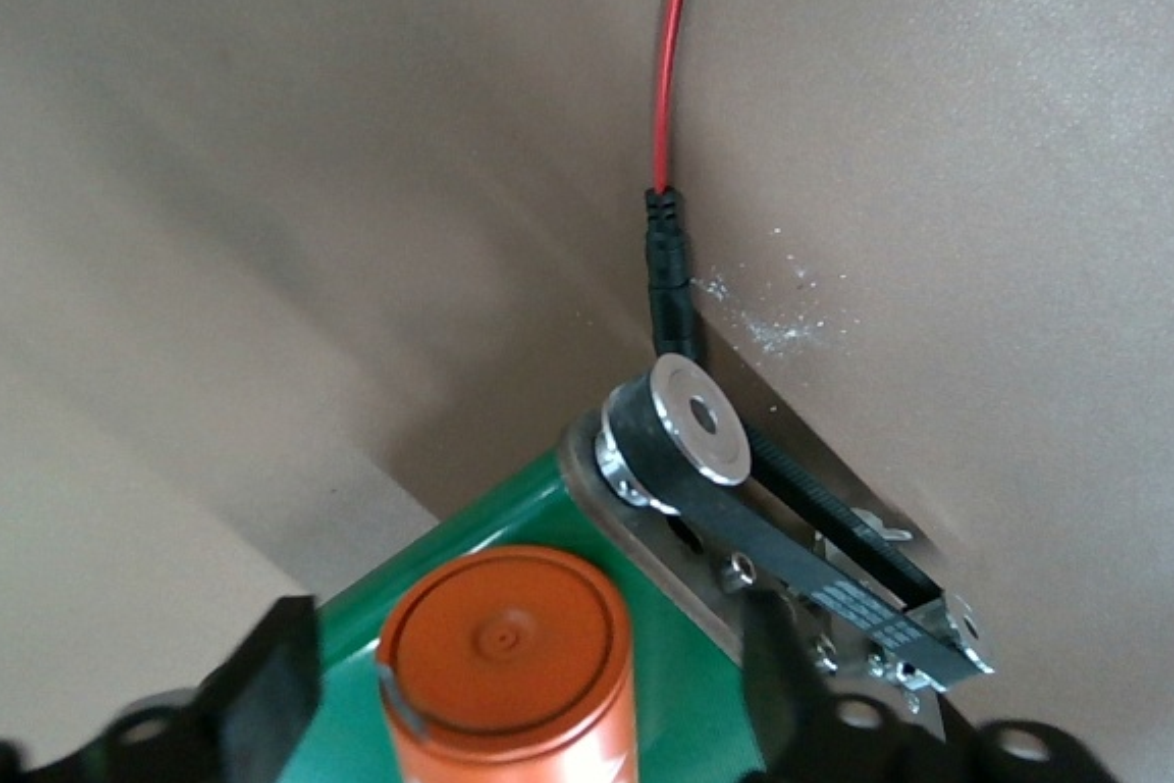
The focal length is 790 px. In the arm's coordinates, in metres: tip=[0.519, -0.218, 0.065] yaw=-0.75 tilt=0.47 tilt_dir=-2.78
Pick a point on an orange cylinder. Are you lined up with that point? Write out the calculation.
Orange cylinder: at (512, 663)
Going straight down, the gripper lands at: (534, 617)
Error right in the image ≈ 0.000 m
Error up in the image ≈ 0.003 m
Image right, in the arm's axes = (cos(yaw), sin(yaw)) = (cos(-0.75), sin(-0.75)) = (0.732, -0.682)
Image up, in the arm's axes = (-sin(yaw), cos(yaw)) = (0.682, 0.732)
Move = error right × image right + error up × image up = 0.000 × (0.732, -0.682) + 0.003 × (0.682, 0.732) = (0.002, 0.002) m
Target = tip + move = (0.519, -0.218) + (0.002, 0.002) = (0.521, -0.216) m
Length of the move = √(0.002² + 0.002²) = 0.003 m
Lined up (within 0.02 m)? 0.003 < 0.02, so yes
